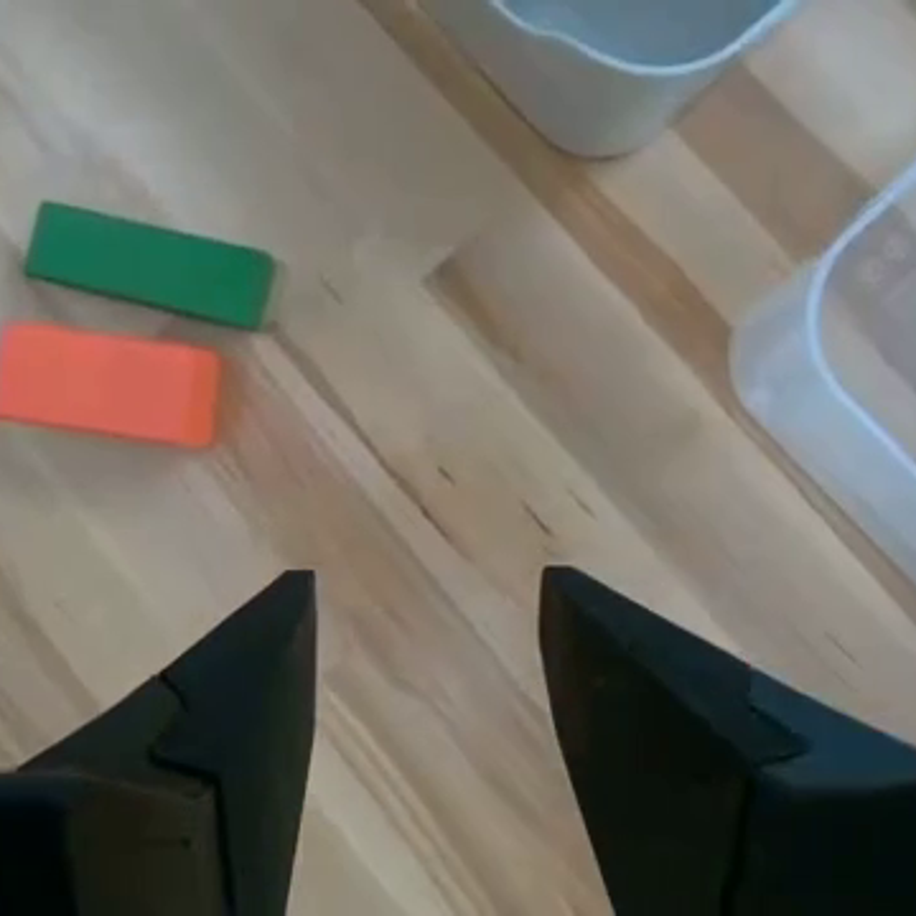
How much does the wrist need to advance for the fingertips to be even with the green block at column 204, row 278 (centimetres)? 16.1 centimetres.
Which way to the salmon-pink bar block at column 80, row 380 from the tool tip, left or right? Left.
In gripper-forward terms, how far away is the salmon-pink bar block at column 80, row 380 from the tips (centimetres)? 13.9 centimetres.
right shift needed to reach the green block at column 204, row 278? No.
